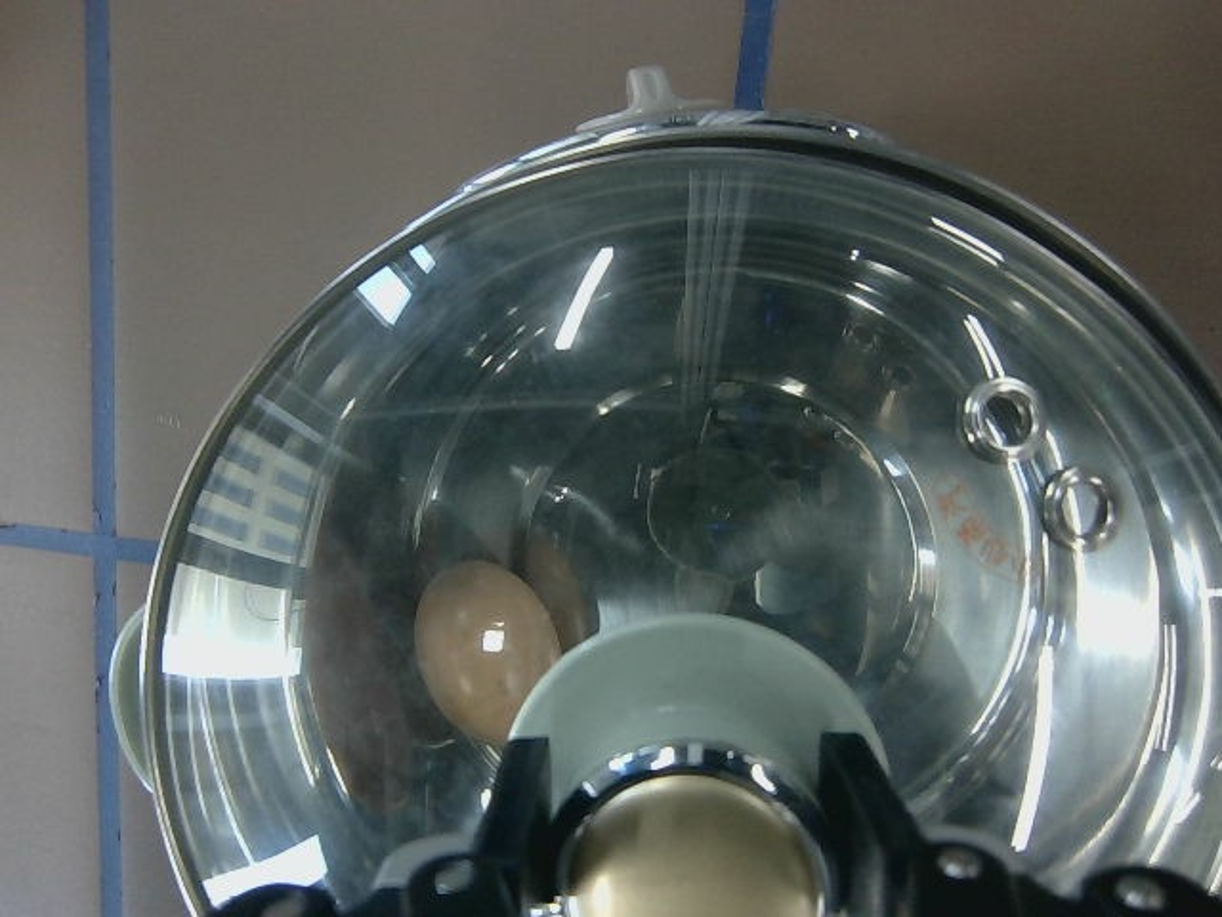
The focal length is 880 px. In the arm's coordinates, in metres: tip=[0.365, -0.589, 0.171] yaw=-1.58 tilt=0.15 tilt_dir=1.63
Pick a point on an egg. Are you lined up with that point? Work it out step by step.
Egg: at (485, 631)
Going straight down, the gripper lands at: (682, 784)
Offset right in the picture ≈ -0.064 m
Offset up in the picture ≈ -0.001 m
Picture right, in the arm's axes = (cos(yaw), sin(yaw)) = (cos(-1.58), sin(-1.58)) = (-0.009, -1.000)
Picture up, in the arm's axes = (-sin(yaw), cos(yaw)) = (1.000, -0.009)
Move = offset right × picture right + offset up × picture up = -0.064 × (-0.009, -1.000) + (-0.001) × (1.000, -0.009) = (0.000, 0.064) m
Goal = tip + move = (0.365, -0.589) + (0.000, 0.064) = (0.365, -0.525) m
Length of the move = √(0.000² + 0.064²) = 0.064 m
Lined up (within 0.02 m)? 0.064 ≥ 0.02, so no
